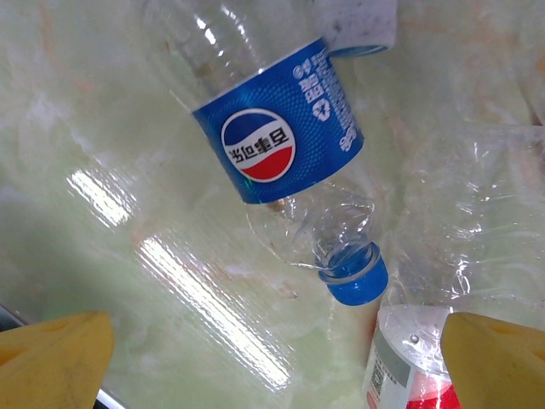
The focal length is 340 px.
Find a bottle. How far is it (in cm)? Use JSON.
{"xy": [298, 204], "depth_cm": 17.6}
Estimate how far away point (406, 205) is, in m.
0.186
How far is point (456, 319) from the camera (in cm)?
8.7
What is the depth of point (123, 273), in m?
0.173
